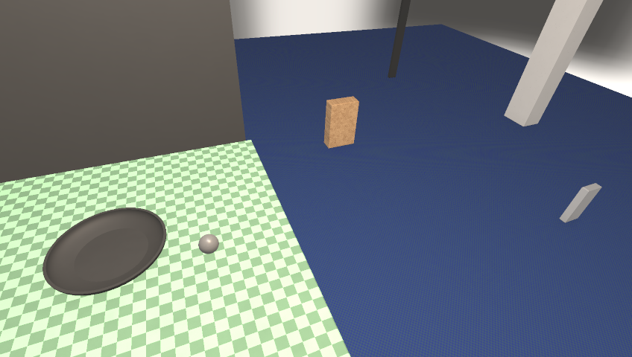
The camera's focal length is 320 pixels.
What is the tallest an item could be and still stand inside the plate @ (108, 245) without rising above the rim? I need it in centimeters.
2.2
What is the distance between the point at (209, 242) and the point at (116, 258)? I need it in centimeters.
16.9
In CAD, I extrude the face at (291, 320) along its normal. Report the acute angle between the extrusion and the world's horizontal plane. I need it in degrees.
90
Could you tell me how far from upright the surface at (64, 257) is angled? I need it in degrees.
68
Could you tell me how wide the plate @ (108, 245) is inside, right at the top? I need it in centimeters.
18.2
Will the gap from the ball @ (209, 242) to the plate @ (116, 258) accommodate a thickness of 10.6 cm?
no
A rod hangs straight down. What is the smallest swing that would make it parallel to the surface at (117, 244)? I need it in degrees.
90
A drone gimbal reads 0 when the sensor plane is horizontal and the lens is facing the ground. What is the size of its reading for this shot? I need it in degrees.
51
